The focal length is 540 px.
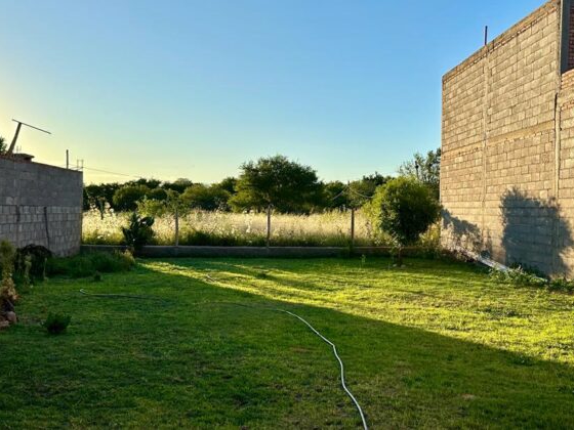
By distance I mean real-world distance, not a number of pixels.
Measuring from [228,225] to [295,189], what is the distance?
19.6 m

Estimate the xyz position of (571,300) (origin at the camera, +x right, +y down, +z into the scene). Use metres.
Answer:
(4.43, 1.33, 8.02)

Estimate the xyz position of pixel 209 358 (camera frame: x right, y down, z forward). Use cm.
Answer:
(-67, 126, 474)

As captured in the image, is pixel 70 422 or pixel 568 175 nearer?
pixel 70 422

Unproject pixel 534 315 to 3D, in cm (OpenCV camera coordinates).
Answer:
(329, 134, 688)

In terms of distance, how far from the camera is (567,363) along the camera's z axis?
15.0 ft

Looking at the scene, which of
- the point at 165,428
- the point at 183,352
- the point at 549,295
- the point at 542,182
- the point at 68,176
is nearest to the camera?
the point at 165,428

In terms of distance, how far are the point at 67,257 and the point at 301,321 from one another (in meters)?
9.77

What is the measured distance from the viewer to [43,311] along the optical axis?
6.97 meters

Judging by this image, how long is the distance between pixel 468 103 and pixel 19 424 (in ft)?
44.0

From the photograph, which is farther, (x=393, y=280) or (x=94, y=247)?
(x=94, y=247)

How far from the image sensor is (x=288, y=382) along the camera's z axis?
4125mm

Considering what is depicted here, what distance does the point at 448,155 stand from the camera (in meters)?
15.7

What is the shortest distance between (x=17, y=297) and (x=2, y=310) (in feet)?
3.82

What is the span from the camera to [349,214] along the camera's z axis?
18.5m

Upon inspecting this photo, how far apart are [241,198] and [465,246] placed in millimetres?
23777

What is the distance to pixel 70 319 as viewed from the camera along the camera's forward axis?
5936mm

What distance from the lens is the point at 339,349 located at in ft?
16.7

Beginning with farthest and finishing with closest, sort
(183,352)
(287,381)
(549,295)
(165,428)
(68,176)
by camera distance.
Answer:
(68,176)
(549,295)
(183,352)
(287,381)
(165,428)

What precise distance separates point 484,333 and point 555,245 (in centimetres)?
517

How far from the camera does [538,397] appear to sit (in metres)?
3.74

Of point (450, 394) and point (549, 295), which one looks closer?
point (450, 394)

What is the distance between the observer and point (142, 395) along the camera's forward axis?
387 cm
